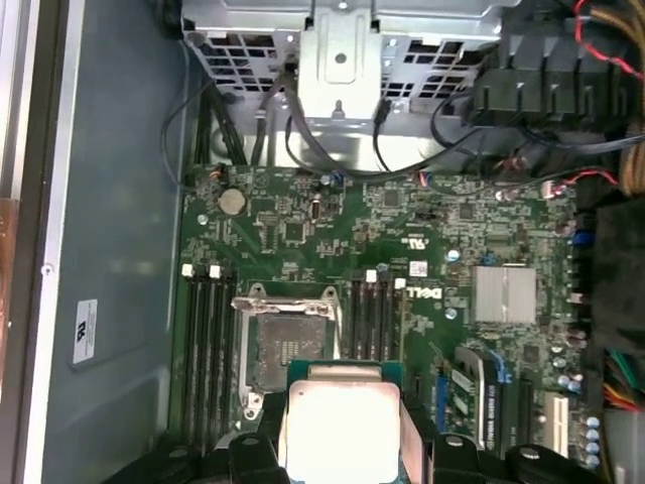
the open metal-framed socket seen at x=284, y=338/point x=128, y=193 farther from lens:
The open metal-framed socket seen at x=284, y=338
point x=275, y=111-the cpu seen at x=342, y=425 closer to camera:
The cpu seen at x=342, y=425
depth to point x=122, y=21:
21.0 cm
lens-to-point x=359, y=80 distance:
23.3 cm
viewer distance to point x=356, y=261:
30.7 cm
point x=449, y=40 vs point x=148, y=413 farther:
Point x=148, y=413
